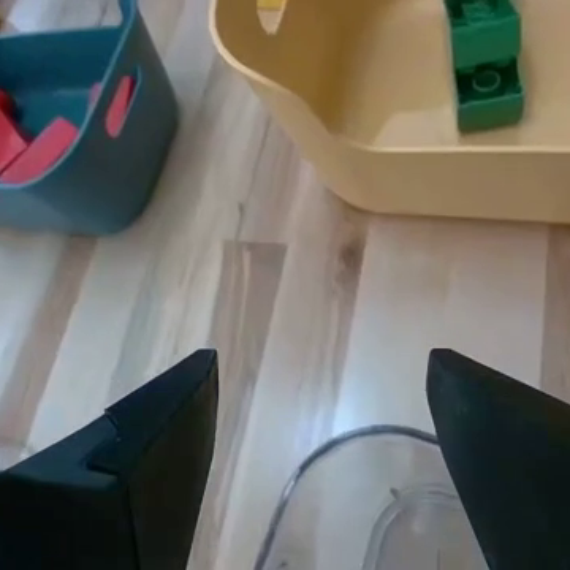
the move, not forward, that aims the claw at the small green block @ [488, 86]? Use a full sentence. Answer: Depth aside, aligning with the small green block @ [488, 86] needs a move of 10.1 centimetres to the right and 6.4 centimetres up.
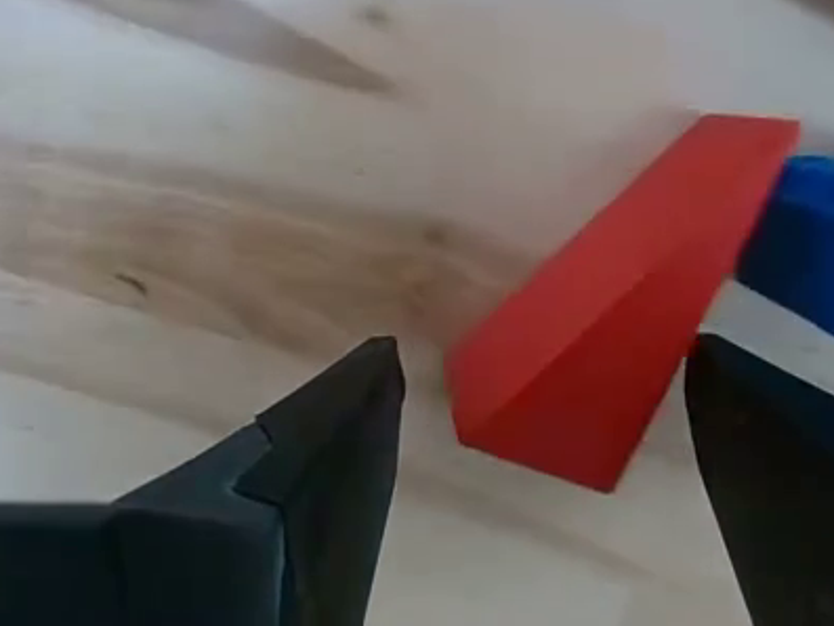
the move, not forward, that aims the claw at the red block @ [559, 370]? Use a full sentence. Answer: Depth aside, aligning with the red block needs a move of 0.1 centimetres to the right and 0.8 centimetres up.
